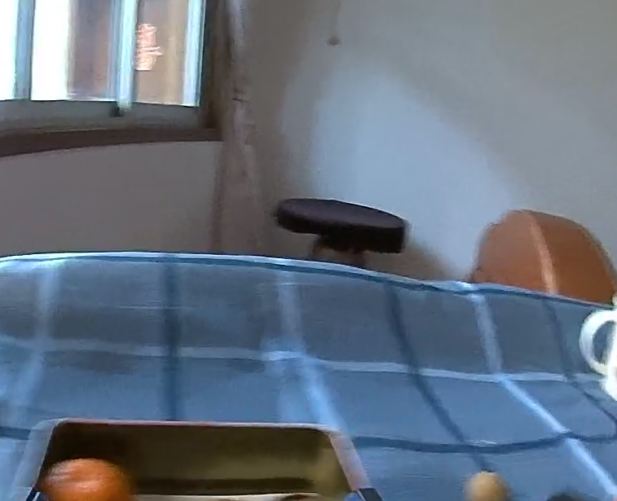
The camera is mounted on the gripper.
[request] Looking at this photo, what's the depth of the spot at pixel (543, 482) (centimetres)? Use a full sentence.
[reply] The z-distance from the camera to the spot at pixel (543, 482) is 29.7 cm.
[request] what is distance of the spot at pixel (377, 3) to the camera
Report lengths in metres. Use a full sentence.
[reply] Along the camera's viewing axis, the spot at pixel (377, 3) is 2.431 m out.
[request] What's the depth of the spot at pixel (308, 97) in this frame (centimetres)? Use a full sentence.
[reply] From the viewpoint of this photo, the spot at pixel (308, 97) is 264.2 cm away.
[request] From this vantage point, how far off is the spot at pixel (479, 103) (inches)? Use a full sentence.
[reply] The estimated depth of the spot at pixel (479, 103) from the camera is 94.8 in.
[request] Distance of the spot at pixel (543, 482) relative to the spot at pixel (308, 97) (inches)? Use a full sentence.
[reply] The distance of the spot at pixel (308, 97) from the spot at pixel (543, 482) is about 100.2 in.
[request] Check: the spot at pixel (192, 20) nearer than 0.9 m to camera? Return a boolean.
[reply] False
